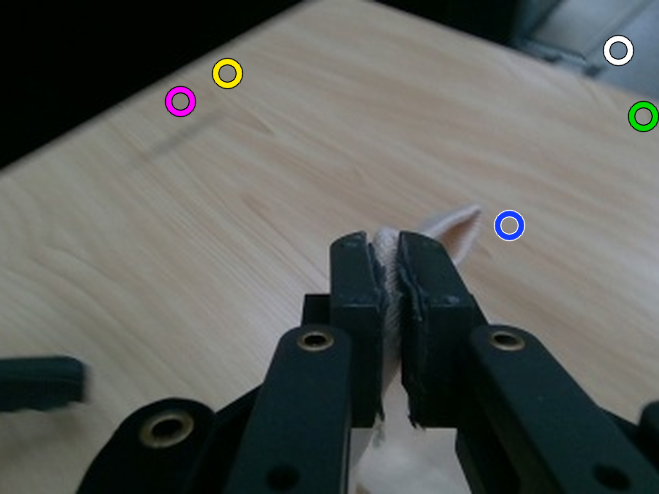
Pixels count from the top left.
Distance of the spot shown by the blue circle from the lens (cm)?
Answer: About 25.2 cm
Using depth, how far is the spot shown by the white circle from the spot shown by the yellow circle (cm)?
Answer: About 167.5 cm
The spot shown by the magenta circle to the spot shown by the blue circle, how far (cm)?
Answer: About 26.8 cm
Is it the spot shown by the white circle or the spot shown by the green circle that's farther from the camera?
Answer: The spot shown by the white circle
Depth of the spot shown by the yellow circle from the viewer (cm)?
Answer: About 38.0 cm
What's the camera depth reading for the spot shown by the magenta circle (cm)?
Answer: About 36.1 cm
